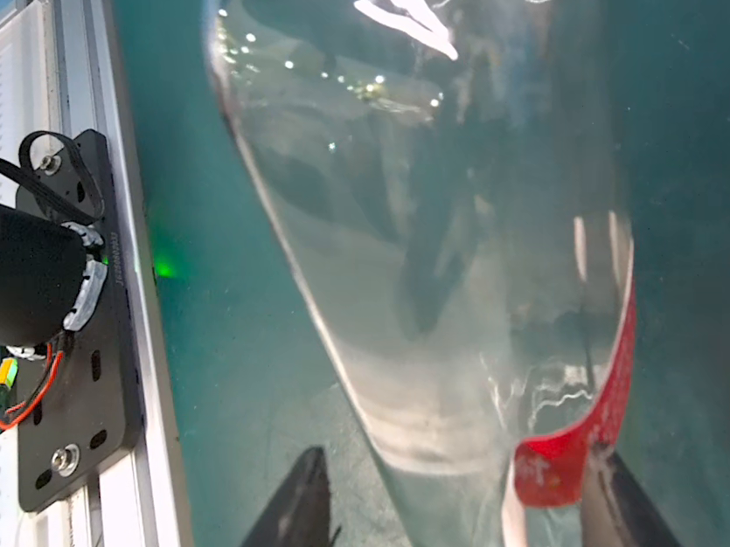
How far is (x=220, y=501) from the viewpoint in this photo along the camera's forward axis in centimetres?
29.5

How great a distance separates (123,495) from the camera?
12.70 inches

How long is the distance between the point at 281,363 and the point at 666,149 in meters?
0.195

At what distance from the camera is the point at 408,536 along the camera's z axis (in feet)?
0.801

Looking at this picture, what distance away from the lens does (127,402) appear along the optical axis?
32.4 centimetres

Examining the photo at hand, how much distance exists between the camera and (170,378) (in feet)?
1.082

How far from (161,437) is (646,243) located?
243mm

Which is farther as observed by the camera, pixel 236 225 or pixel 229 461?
pixel 236 225

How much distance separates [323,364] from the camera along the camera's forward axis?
284 millimetres

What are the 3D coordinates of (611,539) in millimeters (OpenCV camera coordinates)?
(33, 32, 82)

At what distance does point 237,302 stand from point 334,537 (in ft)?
0.380

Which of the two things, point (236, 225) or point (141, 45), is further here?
point (141, 45)

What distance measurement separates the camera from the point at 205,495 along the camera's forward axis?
30.0 cm

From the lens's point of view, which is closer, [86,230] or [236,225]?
[236,225]

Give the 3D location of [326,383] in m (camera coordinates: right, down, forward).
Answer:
(-0.015, 0.043, 0.281)

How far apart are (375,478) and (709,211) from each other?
0.541ft

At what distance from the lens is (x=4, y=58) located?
0.509 m

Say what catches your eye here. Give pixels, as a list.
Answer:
- red label (571, 458)
